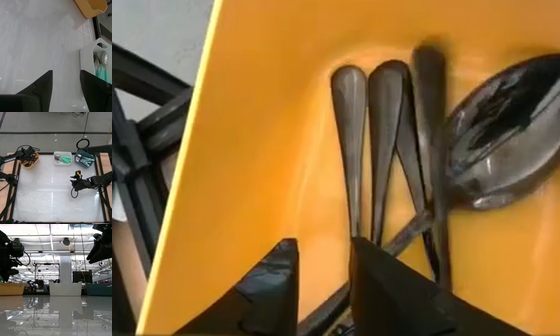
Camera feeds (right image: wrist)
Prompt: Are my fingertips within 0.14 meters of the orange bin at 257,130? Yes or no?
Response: Yes.

